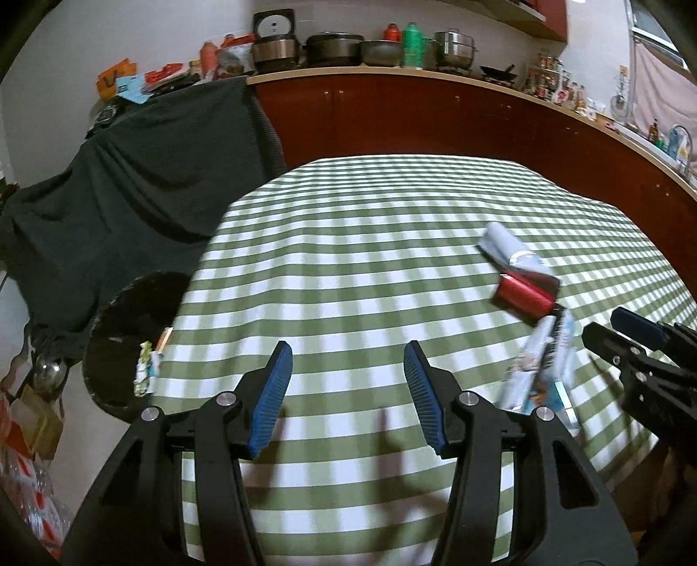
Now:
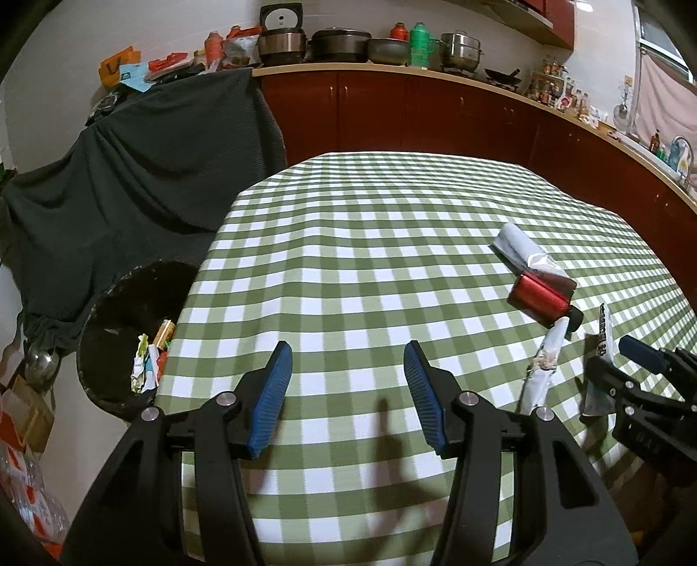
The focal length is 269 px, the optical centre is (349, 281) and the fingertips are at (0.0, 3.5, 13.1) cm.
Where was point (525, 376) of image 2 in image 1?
[504, 378]
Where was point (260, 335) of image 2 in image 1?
[244, 339]
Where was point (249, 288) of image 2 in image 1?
[236, 296]
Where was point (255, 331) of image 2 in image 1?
[239, 337]
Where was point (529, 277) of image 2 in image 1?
[512, 276]
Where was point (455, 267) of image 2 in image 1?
[436, 268]
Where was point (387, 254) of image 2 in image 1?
[368, 259]
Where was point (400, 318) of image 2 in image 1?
[381, 321]
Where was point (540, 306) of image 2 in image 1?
[523, 305]
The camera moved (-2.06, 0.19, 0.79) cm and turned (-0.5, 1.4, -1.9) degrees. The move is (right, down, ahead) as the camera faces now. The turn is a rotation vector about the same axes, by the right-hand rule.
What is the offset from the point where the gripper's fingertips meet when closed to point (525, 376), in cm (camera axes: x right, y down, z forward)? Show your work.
Same point in image 1: (504, 378)
Lens distortion: too large to triangulate
Estimated depth ≈ 14.6 cm
Right of the camera ≈ 12.0 cm
Down from the camera ≈ 6.5 cm
From the fingertips = (right, down, depth) - fingertips = (12.0, 6.5, 14.6) - (0.0, 3.5, 13.1) = (12.0, 3.0, 1.5) cm
Would the fingertips close on that exact spot? no
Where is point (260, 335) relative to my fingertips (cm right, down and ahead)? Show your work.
Same point in image 1: (244, 339)
Lens distortion: too large to triangulate
Estimated depth ≈ 16.4 cm
Right of the camera ≈ -5.7 cm
Down from the camera ≈ 3.4 cm
From the fingertips = (right, down, depth) - fingertips = (-5.7, 3.4, 16.4) - (0.0, 3.5, 13.1) = (-5.7, -0.1, 3.3) cm
Would the fingertips close on that exact spot? no
